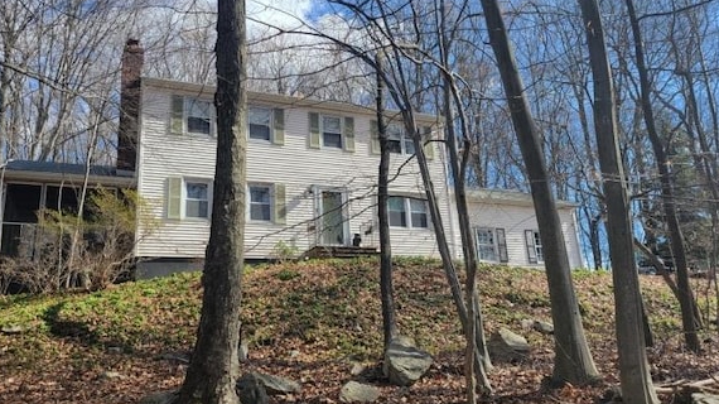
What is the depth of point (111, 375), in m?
7.781
